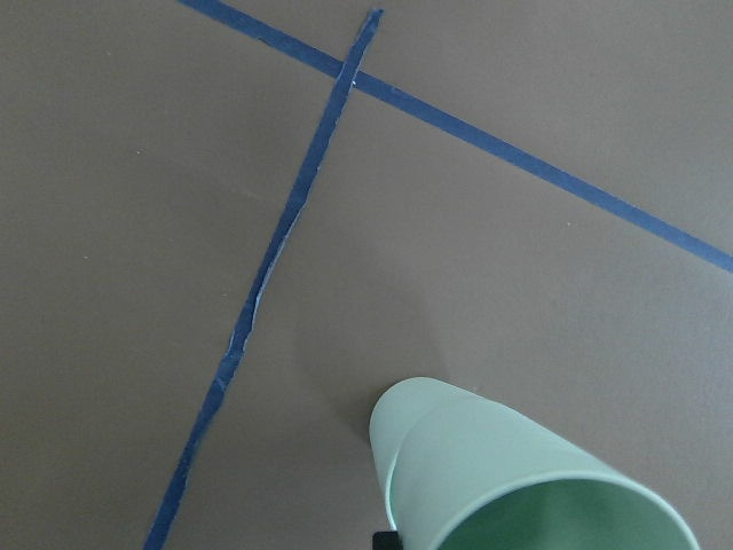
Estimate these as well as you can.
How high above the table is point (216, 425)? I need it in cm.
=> 0.0 centimeters
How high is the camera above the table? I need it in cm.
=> 29.1 centimeters
